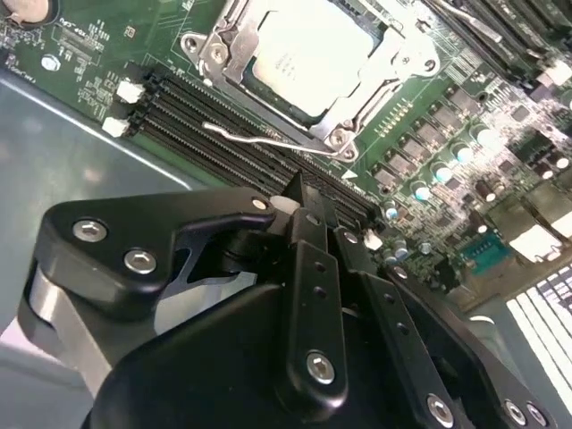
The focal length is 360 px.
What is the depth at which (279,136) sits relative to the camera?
0.187 meters

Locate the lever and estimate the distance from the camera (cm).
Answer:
(260,138), 18.7 cm

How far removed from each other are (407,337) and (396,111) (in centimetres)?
12.6

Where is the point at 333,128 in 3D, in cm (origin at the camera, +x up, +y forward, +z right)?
(4.2, 17.8, 2.5)

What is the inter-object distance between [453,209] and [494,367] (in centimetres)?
13.2

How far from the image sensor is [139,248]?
0.247 ft

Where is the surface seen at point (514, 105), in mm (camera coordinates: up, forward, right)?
(52, 172, 113)

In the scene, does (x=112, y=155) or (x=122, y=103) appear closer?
(x=122, y=103)

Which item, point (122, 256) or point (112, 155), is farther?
point (112, 155)

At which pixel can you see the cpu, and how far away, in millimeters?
(308, 49), 154 millimeters

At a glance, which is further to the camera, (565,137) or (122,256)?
(565,137)

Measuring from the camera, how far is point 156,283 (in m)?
0.070

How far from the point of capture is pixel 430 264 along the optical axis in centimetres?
23.7

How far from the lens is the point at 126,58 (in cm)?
16.8

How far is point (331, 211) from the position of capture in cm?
14.5

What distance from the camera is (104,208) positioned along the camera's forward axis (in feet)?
0.264

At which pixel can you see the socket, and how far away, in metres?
(357,111), 0.173 metres

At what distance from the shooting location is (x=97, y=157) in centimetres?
18.6

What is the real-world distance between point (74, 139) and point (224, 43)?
93 millimetres
